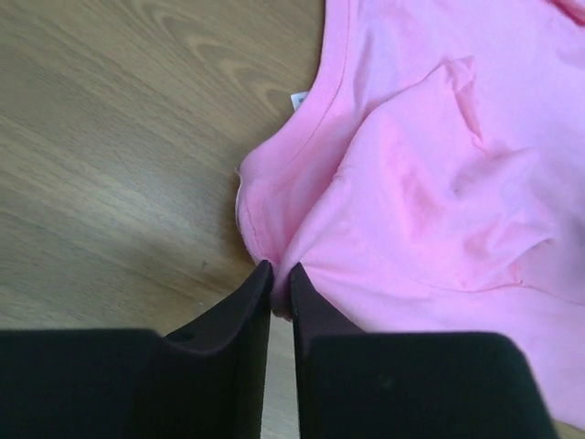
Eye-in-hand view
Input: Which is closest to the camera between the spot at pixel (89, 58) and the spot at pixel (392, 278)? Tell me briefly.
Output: The spot at pixel (89, 58), by the look of it.
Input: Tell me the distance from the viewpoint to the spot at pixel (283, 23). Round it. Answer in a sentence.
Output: The spot at pixel (283, 23) sits about 22 centimetres away.
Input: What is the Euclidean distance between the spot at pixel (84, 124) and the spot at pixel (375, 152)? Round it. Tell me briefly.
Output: Around 16 centimetres.
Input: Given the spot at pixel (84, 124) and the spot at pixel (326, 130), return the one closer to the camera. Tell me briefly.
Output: Looks like the spot at pixel (84, 124).
